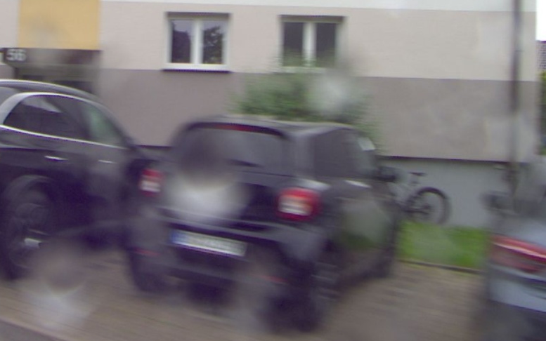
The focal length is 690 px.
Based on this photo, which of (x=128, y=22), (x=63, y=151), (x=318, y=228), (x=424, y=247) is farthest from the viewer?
(x=128, y=22)

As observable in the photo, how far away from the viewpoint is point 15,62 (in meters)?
11.9

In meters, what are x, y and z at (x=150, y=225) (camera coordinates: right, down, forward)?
(-0.94, 0.41, 5.24)

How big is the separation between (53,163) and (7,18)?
8158mm

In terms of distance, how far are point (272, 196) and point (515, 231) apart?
1.58 m

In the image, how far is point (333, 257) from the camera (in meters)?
5.41

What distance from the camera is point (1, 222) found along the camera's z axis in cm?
505

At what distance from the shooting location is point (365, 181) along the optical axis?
6.59 metres

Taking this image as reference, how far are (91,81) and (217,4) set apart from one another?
2819 mm

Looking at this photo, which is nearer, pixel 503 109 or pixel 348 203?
pixel 348 203

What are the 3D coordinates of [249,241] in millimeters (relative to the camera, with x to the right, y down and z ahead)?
(-189, 500, 5188)

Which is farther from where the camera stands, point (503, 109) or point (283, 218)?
point (503, 109)

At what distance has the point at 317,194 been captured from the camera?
5.26 m

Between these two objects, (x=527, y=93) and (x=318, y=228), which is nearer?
(x=318, y=228)

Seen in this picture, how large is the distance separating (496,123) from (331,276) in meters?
9.06

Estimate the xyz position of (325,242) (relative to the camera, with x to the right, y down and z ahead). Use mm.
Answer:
(351, 488, 5156)

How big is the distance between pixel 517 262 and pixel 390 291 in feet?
9.73

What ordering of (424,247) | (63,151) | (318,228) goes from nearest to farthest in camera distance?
(318,228) < (63,151) < (424,247)

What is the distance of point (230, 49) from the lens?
13279 mm

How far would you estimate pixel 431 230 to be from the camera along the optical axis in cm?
1117

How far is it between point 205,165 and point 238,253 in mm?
675

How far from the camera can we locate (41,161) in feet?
18.0

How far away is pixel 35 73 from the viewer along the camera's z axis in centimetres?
1301
